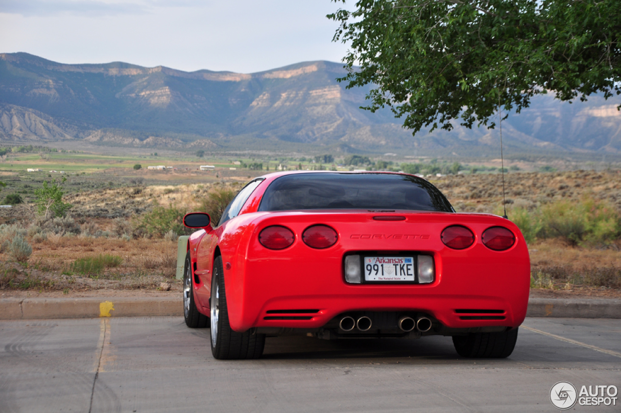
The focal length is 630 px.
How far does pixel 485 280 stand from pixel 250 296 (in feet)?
5.38

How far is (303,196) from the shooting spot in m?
4.96

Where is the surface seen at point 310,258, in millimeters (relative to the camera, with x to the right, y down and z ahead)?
(-2, 346, 4199)

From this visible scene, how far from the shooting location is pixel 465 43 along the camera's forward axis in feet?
35.8

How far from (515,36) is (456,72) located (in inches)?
47.5

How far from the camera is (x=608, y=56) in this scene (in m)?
9.88

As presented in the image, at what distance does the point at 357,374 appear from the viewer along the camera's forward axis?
4391mm

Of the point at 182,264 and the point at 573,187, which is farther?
the point at 573,187

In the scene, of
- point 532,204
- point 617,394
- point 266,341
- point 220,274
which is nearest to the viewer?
point 617,394

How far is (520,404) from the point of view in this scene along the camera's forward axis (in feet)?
12.2

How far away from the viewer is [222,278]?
473cm

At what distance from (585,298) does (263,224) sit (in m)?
6.07

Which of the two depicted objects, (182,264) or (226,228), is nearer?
(226,228)

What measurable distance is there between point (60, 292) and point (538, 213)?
19670mm

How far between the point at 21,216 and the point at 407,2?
20.6m

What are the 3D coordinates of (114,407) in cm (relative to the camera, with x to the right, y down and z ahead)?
(-114, 117, 365)

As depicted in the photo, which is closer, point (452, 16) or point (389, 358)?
point (389, 358)

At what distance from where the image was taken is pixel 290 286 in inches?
165

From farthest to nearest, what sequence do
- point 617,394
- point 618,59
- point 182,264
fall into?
point 618,59 → point 182,264 → point 617,394

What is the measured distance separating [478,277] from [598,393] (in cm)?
104

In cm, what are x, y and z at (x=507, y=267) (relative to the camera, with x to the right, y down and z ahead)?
(139, 43, 443)

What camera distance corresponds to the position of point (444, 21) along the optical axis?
10812 mm

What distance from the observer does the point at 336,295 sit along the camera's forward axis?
420 cm
